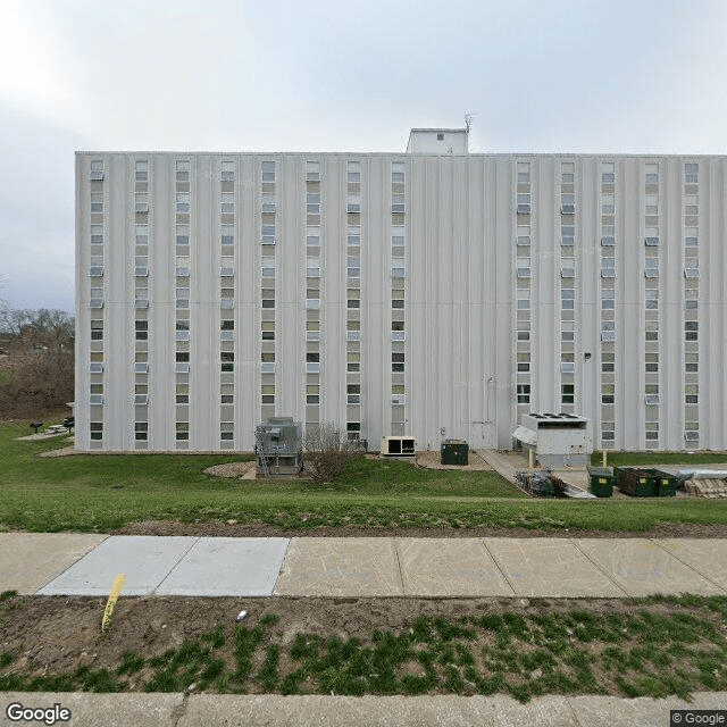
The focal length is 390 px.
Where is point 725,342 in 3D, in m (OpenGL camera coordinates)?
(23.84, 1.38, -25.81)

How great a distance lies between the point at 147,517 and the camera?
7762 mm

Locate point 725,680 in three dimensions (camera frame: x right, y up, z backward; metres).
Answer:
(3.62, -3.17, -3.91)

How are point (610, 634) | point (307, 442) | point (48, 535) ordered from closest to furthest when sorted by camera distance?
1. point (610, 634)
2. point (48, 535)
3. point (307, 442)

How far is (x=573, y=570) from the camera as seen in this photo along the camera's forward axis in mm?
5883

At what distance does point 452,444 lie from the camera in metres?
22.7

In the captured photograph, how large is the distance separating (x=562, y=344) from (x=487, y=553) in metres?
22.7

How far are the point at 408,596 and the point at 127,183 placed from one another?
29.6 m

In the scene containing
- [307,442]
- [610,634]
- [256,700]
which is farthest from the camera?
[307,442]

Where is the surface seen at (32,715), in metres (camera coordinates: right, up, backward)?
(-2.97, -3.16, -3.52)

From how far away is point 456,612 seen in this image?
4812 mm

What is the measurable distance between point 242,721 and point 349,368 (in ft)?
73.2

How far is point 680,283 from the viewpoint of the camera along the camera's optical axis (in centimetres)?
2567

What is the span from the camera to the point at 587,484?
1859 cm

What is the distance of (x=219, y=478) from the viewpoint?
64.0 ft

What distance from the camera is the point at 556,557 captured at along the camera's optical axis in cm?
630

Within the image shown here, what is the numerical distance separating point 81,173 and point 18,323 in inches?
2297

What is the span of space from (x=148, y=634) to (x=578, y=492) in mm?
17258

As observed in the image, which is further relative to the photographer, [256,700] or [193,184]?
[193,184]

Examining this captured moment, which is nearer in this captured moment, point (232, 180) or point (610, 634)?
point (610, 634)

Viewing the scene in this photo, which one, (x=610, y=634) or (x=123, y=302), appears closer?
(x=610, y=634)

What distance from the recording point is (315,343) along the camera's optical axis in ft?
83.6

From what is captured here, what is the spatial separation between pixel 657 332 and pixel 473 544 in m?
26.3
